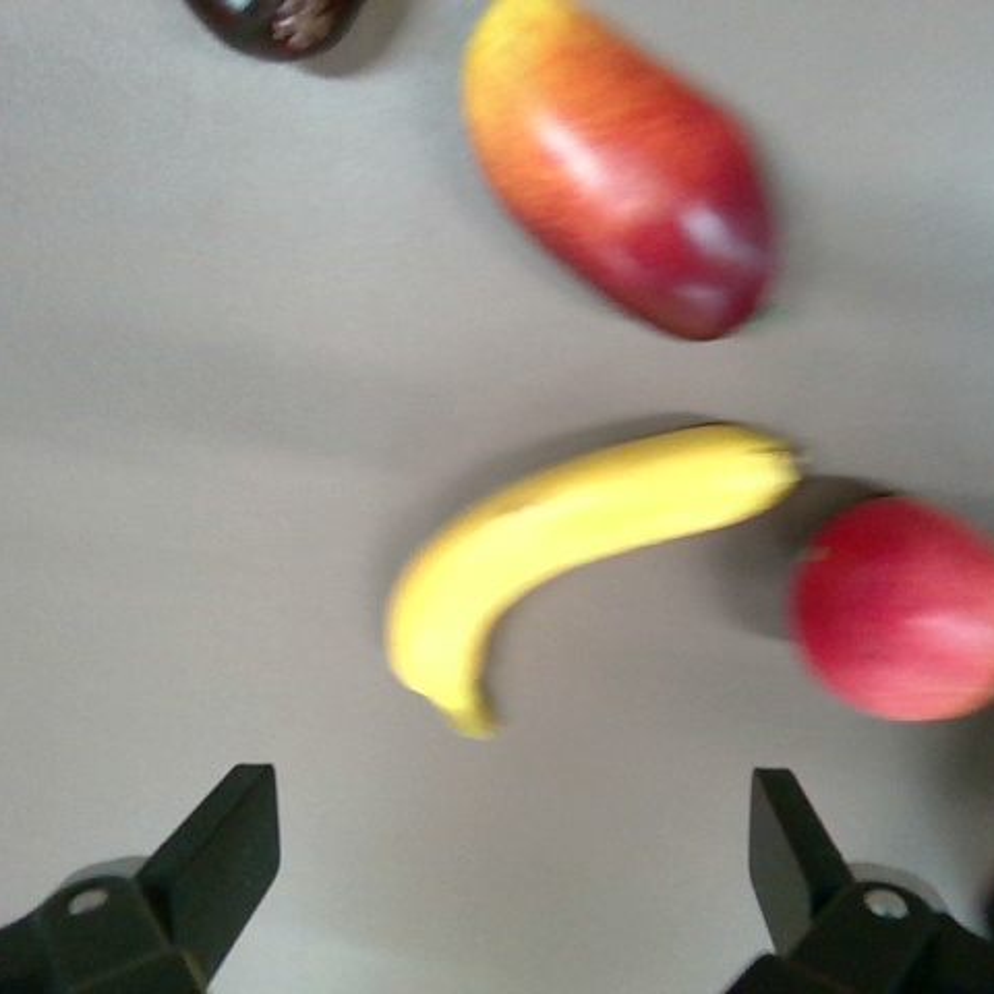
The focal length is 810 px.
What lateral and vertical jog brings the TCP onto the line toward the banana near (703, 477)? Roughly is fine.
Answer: right: 0.06 meters, up: 0.06 meters
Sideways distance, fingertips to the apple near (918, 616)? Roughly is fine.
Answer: right: 0.13 meters
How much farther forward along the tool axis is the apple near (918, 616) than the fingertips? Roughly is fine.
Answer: 0.10 meters
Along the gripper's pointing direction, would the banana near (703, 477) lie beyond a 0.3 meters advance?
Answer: no
